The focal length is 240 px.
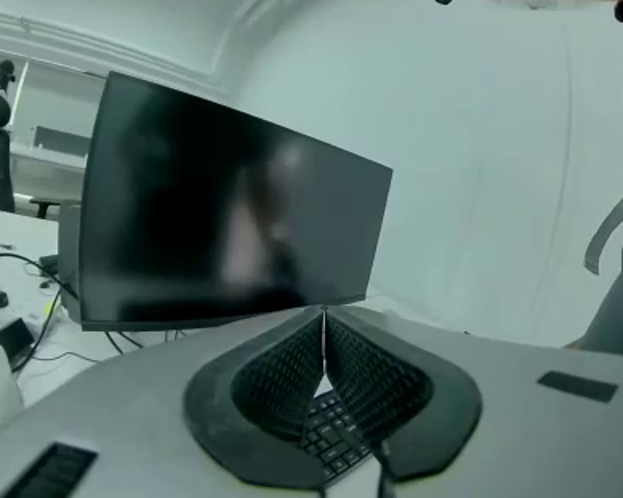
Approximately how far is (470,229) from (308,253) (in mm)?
636

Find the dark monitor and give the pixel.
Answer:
[220, 210]

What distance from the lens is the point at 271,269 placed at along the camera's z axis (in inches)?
17.63

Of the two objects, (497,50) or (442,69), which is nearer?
(497,50)

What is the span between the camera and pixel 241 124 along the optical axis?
0.320 metres

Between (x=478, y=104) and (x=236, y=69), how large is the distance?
2.585m

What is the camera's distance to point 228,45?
1966mm

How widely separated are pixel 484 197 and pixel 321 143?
2.166 feet

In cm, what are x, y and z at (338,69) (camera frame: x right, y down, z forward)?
(16.2, -105.8, 117.5)

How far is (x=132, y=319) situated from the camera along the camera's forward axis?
1.078 ft

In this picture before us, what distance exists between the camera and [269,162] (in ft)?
1.211

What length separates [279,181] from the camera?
390 millimetres

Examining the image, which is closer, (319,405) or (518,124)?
(319,405)

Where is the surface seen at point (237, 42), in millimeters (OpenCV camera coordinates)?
(-862, -2244, 1999)

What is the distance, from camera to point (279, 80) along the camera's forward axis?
1.633m

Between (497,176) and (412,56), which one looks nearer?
(497,176)

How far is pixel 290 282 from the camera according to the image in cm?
48.8

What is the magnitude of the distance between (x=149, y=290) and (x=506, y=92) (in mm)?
1145
